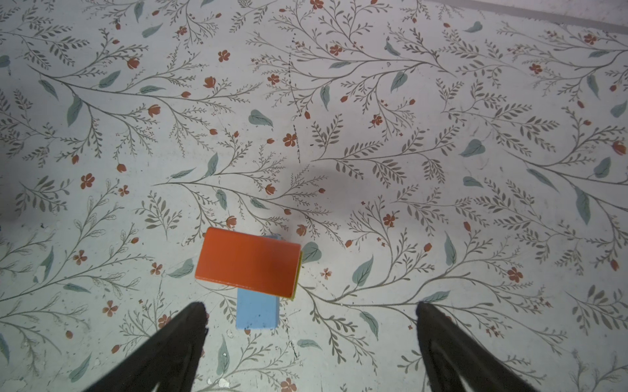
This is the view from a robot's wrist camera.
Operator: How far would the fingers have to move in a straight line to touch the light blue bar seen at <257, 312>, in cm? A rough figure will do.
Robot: 8 centimetres
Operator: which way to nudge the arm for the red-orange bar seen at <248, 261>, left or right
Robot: left
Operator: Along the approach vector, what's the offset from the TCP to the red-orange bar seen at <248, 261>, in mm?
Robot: 40 millimetres
